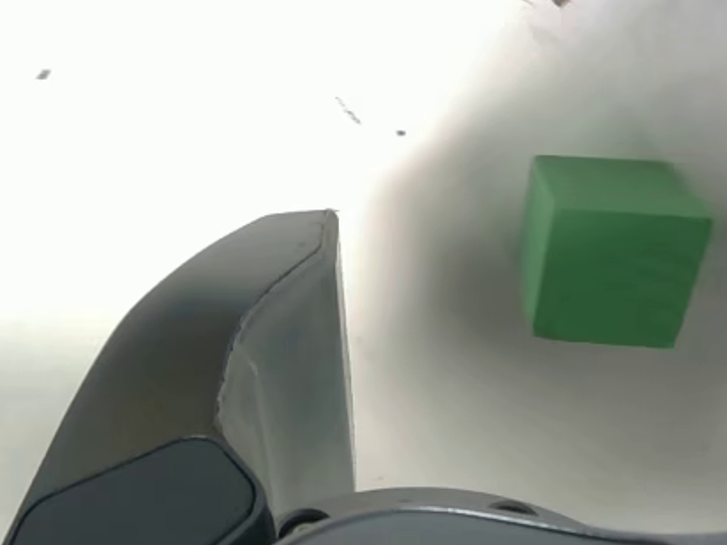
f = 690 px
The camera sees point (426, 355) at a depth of 0.249 metres.
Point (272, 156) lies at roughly 0.217 metres from the camera.
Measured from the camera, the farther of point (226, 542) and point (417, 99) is point (417, 99).
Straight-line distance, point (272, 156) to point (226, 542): 0.167 metres.
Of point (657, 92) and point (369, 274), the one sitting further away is point (369, 274).
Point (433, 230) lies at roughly 0.225 metres from the camera.
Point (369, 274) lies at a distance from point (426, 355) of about 0.038 metres.
